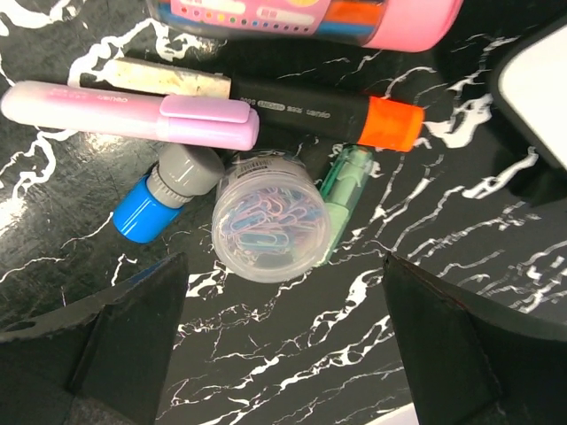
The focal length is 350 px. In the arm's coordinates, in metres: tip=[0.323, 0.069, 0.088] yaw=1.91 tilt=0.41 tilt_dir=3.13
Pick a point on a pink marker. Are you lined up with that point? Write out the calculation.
Pink marker: pixel (188, 119)
Where the gripper would land: (273, 220)
Error right in the picture ≈ -0.038 m
Error up in the picture ≈ 0.052 m
Picture right, in the arm's axes = (cos(yaw), sin(yaw)) = (cos(1.91), sin(1.91)) = (-0.333, 0.943)
Picture up, in the arm's axes = (-sin(yaw), cos(yaw)) = (-0.943, -0.333)
Move = error right · picture right + error up · picture up = -0.038 · (-0.333, 0.943) + 0.052 · (-0.943, -0.333) = (-0.036, -0.053) m
Target = tip + move = (0.323, 0.069) + (-0.036, -0.053) = (0.287, 0.016) m
Distance to move = √((-0.036)² + (-0.053)²) = 0.064 m
Lined up (within 0.02 m)? 0.064 ≥ 0.02, so no
